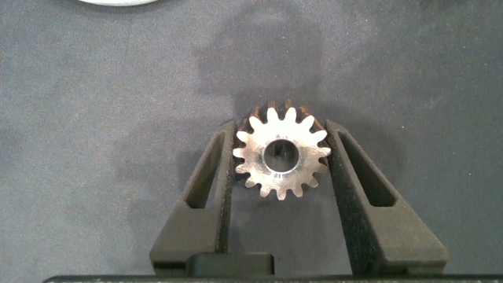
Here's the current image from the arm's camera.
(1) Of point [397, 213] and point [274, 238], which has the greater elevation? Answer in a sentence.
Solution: Point [397, 213] is higher.
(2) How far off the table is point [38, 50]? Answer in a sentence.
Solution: It's 0 mm up.
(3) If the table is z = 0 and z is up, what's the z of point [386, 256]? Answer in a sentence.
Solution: Its height is 73 mm.
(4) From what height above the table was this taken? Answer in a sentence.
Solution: It's 125 mm up.
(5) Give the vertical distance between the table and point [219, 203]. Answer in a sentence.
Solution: Its height is 59 mm.
